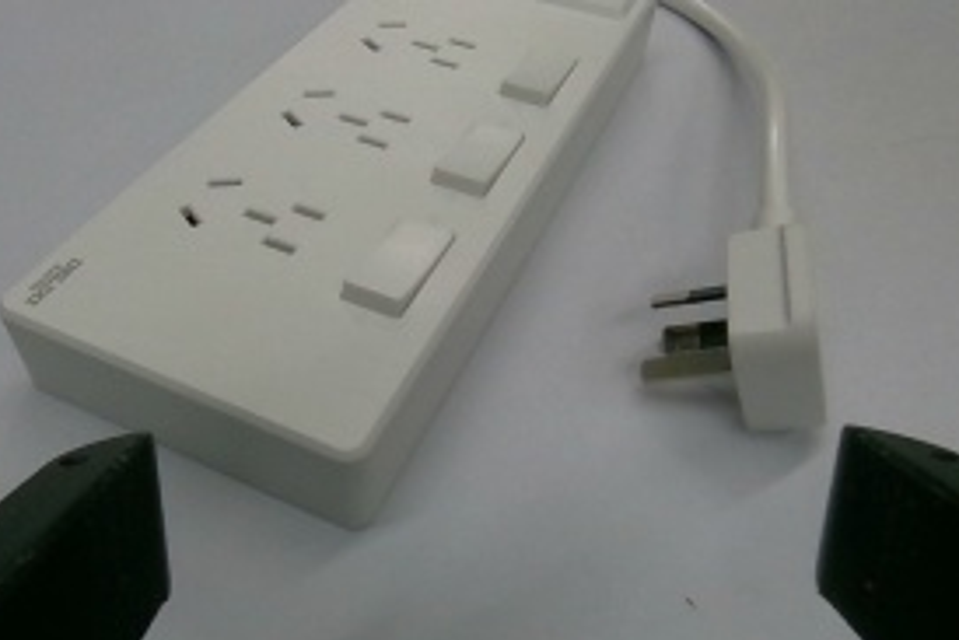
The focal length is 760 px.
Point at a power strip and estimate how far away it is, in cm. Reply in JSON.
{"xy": [257, 313], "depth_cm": 15.5}
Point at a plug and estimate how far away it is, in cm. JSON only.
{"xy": [761, 344], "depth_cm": 14.6}
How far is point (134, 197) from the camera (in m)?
0.177
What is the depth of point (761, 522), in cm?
15.6
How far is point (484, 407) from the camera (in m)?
0.172
